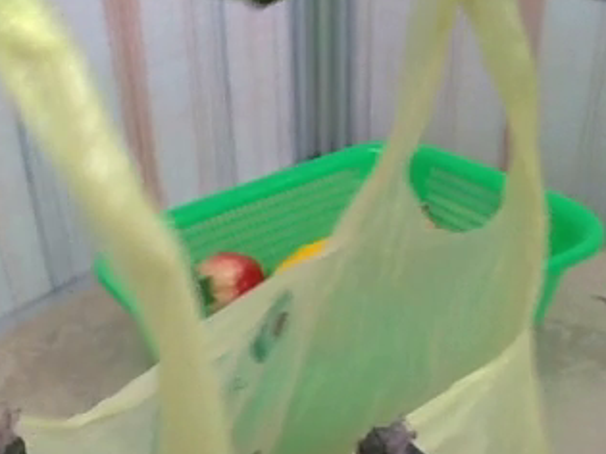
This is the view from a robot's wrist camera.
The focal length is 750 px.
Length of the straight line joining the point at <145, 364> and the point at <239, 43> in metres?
0.424
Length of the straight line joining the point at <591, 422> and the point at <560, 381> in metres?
0.044
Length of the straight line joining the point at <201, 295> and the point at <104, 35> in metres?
0.284
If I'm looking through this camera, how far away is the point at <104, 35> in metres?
0.728
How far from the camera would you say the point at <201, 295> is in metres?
0.653
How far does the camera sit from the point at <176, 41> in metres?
0.803
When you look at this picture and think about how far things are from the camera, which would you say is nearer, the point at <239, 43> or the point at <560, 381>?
point at <560, 381>
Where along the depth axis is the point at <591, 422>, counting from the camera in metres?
0.584
